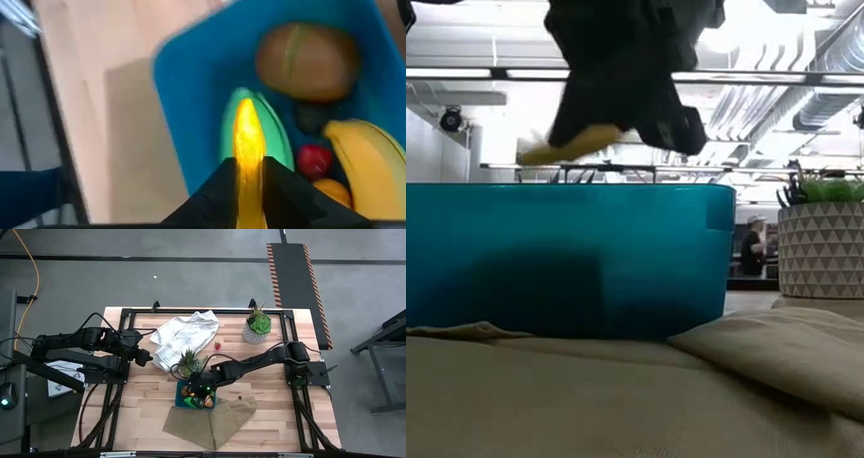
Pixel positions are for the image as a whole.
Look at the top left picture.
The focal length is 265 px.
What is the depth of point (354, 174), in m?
0.152
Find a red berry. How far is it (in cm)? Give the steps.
Location: (312, 160)
Edge pixels: (297, 163), (331, 163)
Size in the image = 331 - 297 = 34 px
Real size ≈ 2.2 cm
Depth = focal length * real size / size in the image = 265 * 2.2 / 34 = 17.1 cm
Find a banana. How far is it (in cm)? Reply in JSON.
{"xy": [373, 167], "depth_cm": 14.7}
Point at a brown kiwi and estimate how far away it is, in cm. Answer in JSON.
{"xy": [307, 57], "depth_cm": 14.6}
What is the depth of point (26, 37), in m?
0.347
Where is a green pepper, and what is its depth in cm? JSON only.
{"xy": [275, 142], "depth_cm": 16.7}
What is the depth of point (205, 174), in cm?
17.1
